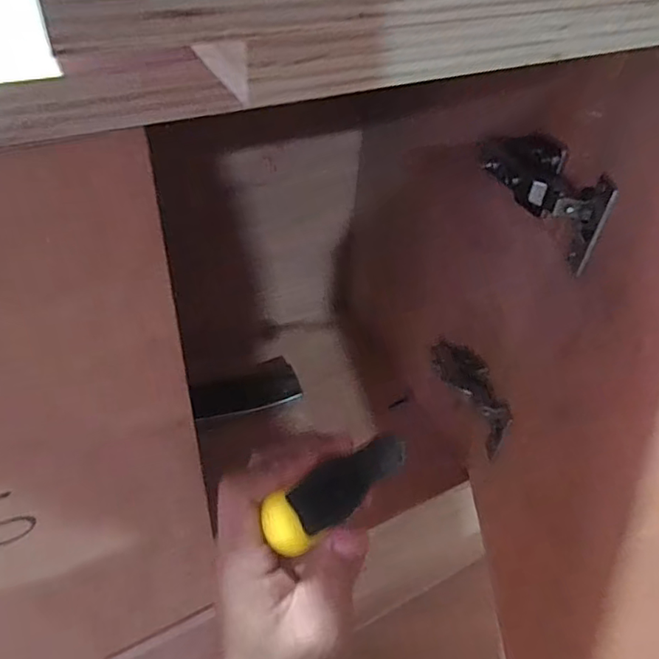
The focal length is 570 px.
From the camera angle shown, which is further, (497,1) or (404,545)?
(404,545)

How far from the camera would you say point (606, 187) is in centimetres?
33.3

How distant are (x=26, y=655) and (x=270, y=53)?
41.2 cm

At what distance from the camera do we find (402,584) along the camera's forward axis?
2.918ft

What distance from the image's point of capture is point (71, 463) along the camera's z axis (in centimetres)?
28.0

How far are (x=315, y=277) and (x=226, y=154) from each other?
184mm

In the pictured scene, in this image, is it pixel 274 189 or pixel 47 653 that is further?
pixel 274 189

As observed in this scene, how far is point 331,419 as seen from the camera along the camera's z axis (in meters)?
0.642

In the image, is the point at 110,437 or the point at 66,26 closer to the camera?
the point at 66,26

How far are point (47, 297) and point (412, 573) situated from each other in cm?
81.9

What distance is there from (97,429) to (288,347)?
422mm

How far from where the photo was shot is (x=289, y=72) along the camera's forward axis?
163 millimetres

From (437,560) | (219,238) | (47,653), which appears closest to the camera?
(47,653)

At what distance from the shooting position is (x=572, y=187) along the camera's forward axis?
0.367 m

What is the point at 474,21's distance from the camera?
0.583 ft

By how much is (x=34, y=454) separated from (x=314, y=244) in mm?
452

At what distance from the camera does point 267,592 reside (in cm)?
26.6

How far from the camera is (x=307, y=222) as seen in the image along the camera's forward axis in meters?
0.653

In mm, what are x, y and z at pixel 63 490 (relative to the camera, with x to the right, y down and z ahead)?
(-137, 82, 295)

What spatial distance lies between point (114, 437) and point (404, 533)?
71.5cm

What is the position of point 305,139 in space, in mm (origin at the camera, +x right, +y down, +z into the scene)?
(-26, -200, 602)

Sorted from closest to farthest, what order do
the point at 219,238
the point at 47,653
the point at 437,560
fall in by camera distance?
1. the point at 47,653
2. the point at 219,238
3. the point at 437,560

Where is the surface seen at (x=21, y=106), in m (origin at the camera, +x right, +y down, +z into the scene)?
(-0.094, -0.068, 0.174)
